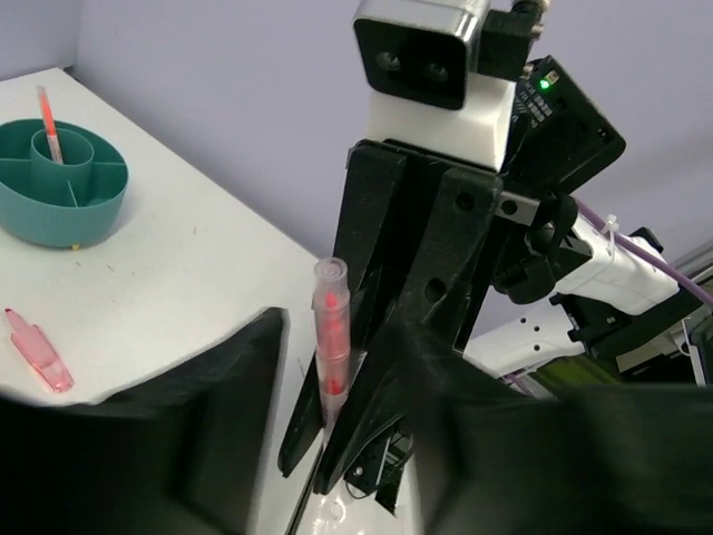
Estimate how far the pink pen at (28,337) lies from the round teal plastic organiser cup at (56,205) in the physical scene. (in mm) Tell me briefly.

About 148 mm apart.

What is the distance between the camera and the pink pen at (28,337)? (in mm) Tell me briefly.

Looks like 471 mm.

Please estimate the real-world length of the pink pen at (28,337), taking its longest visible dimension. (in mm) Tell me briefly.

About 115 mm, I think.

